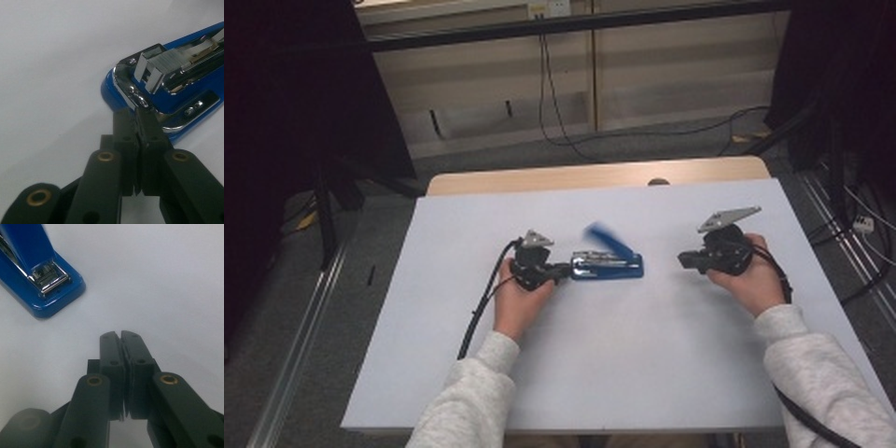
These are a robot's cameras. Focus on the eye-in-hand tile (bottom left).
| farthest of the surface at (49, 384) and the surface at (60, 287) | surface at (60, 287) |
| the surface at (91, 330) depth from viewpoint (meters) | 0.15 |
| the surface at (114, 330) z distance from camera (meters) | 0.15 |
